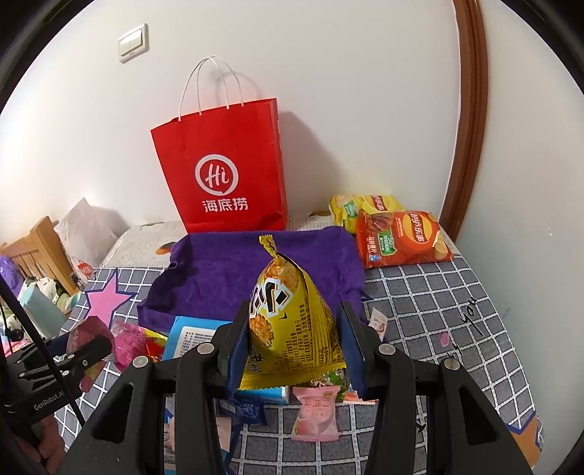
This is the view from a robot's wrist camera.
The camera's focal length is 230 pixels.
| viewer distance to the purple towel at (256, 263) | 41 cm. |
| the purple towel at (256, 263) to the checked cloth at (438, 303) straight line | 33 cm. |
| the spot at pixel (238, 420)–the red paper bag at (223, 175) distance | 38 cm. |
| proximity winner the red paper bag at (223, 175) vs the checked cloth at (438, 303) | The checked cloth. |
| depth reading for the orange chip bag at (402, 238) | 37 cm. |
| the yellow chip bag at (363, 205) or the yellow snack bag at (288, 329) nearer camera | The yellow snack bag. |
